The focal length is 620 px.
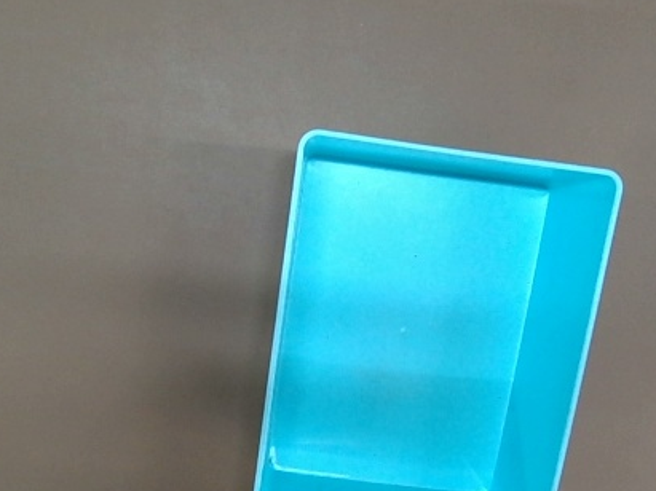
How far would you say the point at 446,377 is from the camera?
0.578 m

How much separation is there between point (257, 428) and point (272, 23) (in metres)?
0.363

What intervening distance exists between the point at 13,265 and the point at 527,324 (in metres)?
0.470

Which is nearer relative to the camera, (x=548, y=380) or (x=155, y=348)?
(x=548, y=380)

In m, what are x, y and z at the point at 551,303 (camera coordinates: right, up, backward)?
(0.189, -0.050, -0.535)

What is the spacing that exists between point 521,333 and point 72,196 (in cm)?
42.6

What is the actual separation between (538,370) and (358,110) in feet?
0.900

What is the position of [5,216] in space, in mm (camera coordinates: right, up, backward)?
(-288, 27, -535)

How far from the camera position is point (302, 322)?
0.565 metres

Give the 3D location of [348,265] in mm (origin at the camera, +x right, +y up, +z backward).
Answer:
(18, -19, -563)

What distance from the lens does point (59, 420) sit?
55.4cm

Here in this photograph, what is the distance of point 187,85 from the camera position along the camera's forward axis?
0.538 m

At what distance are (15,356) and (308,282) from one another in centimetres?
28.0

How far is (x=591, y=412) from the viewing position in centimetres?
59.3

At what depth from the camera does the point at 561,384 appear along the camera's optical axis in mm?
499

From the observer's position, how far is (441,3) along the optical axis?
1.803 feet

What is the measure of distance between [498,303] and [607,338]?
110 millimetres

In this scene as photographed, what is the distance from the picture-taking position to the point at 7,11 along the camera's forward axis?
521 millimetres

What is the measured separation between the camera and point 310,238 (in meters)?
0.558
